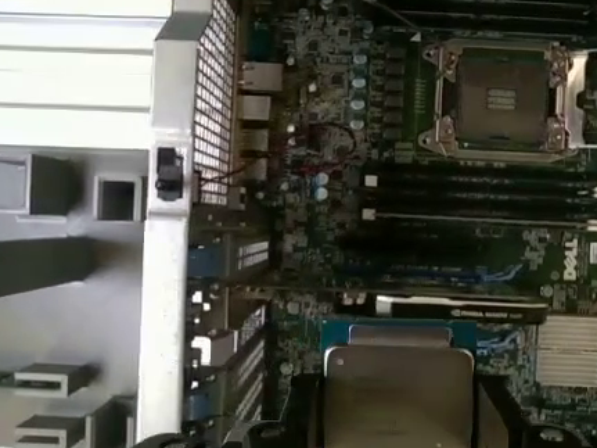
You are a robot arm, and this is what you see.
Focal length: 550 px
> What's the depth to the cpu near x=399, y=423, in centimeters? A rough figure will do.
15
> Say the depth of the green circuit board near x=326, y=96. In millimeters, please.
352
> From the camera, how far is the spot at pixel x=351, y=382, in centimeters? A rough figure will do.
16
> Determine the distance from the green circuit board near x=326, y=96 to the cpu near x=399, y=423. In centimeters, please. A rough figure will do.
24
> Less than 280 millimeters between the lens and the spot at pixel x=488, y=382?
Yes
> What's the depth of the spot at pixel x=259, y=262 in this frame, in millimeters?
321
